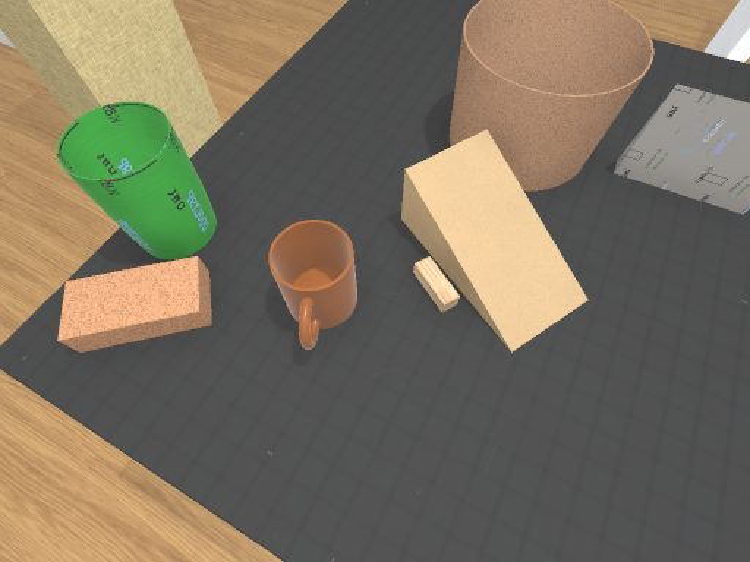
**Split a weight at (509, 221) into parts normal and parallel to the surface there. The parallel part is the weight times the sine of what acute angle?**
23 degrees

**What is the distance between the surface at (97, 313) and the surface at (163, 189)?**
0.138 m

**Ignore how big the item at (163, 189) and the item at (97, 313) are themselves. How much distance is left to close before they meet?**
0.024 m

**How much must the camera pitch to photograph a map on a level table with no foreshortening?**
29 degrees

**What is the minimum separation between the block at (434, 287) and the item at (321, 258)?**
0.065 m

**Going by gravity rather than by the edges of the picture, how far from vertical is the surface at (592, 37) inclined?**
2 degrees

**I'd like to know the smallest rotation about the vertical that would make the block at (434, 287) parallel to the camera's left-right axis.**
60 degrees

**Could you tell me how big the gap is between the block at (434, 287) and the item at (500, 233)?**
0.011 m

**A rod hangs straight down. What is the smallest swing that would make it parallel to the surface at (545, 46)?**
2 degrees

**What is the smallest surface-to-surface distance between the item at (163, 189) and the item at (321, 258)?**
0.112 m

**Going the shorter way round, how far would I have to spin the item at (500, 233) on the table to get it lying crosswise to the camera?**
57 degrees

